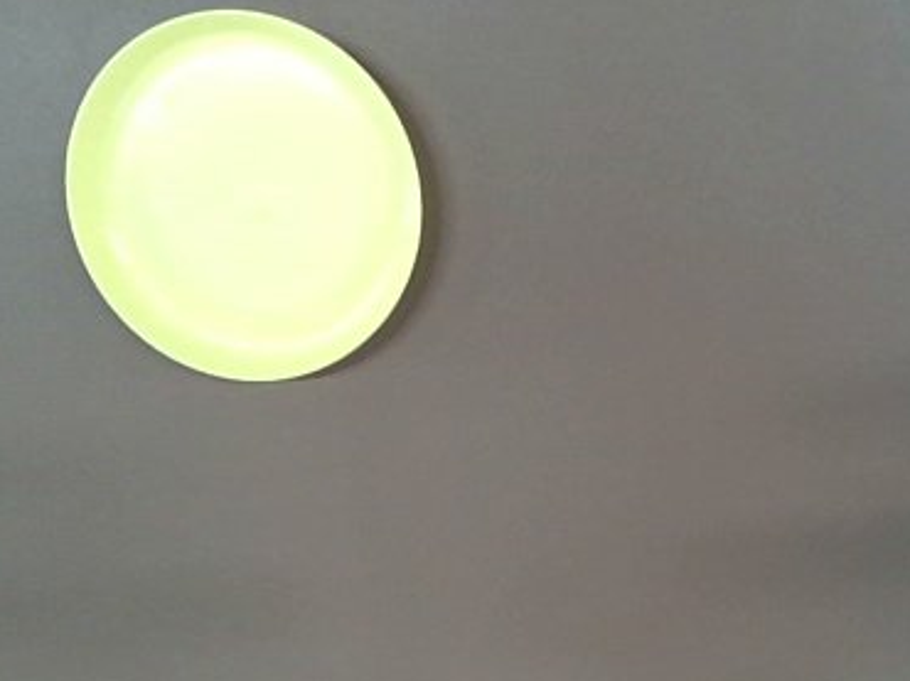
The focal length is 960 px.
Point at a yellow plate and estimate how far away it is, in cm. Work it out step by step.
Pixel: (242, 175)
Edges: (159, 25), (327, 362)
Apparent size = √((327 - 159)² + (362 - 25)²) = 377 px
Actual size ≈ 18.6 cm
Depth = focal length × actual size / apparent size = 960 × 18.6 / 377 = 47.4 cm
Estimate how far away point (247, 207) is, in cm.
50.4
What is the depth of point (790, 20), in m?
0.47
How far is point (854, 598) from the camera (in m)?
0.56
